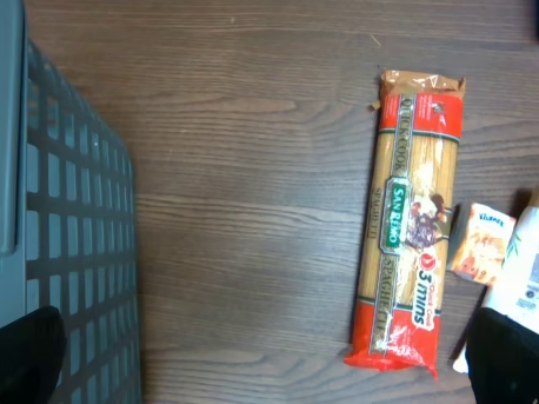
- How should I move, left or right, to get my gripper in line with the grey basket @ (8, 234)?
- Left.
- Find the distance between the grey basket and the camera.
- 164 millimetres.
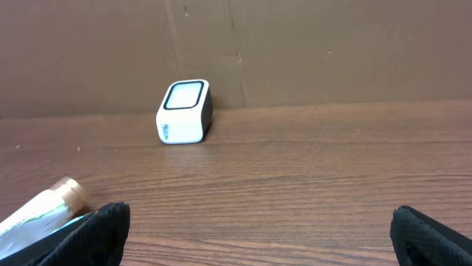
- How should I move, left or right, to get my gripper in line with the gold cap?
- Left.
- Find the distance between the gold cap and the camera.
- 354 millimetres.
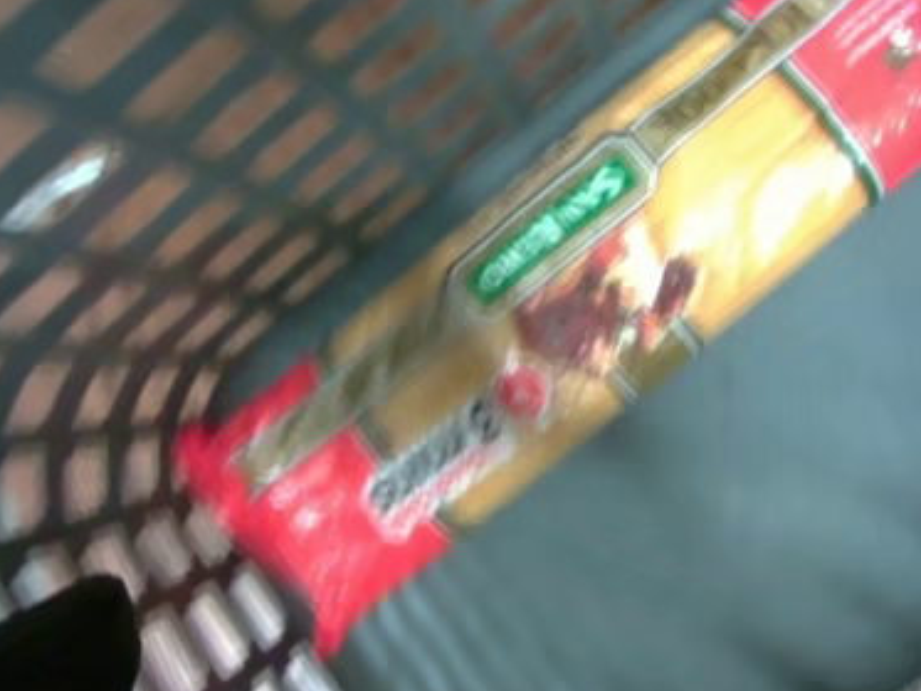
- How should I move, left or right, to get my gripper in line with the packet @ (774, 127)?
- Right.
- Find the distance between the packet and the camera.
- 257 millimetres.
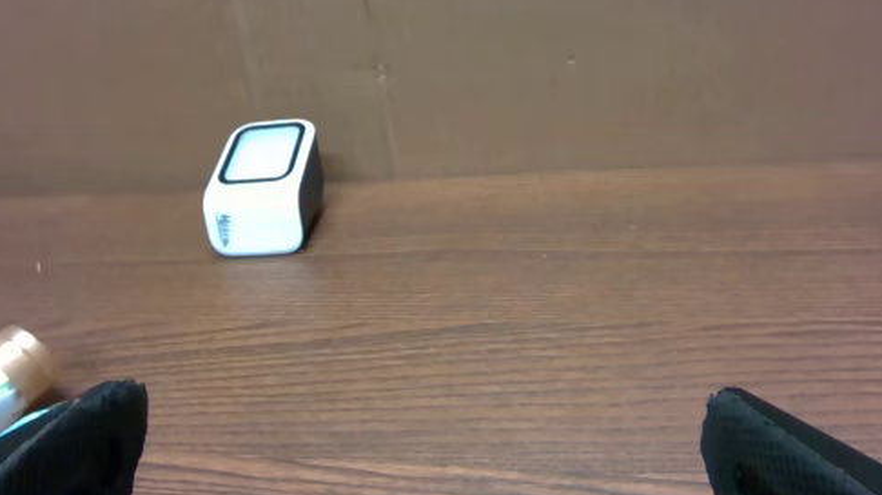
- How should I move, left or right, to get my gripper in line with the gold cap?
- Left.
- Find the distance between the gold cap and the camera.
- 357 millimetres.
